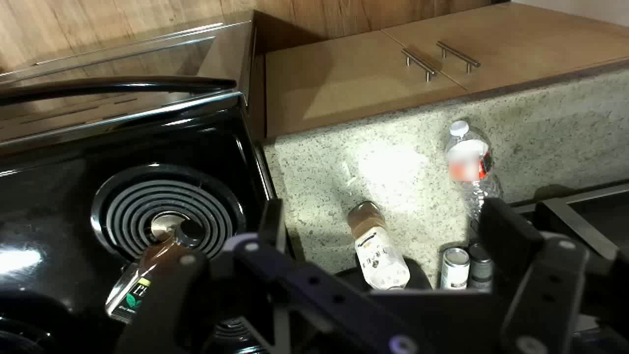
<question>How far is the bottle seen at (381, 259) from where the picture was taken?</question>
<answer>564 mm</answer>
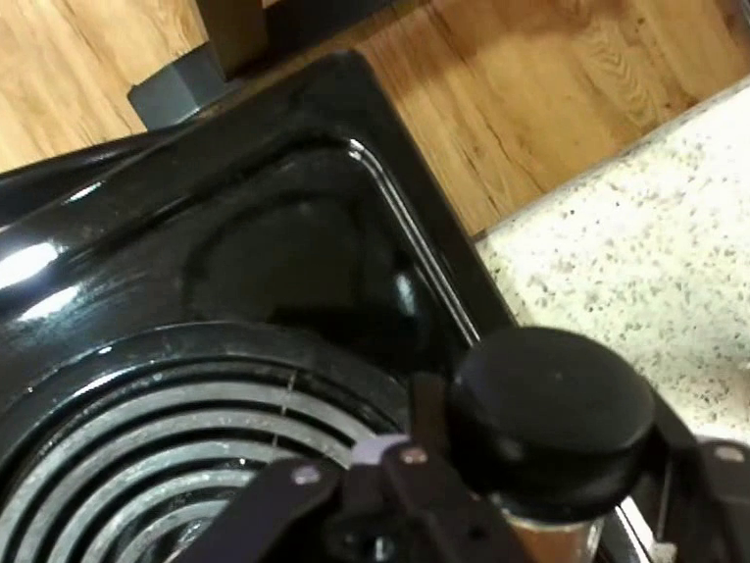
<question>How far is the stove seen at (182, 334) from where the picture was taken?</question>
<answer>293 mm</answer>
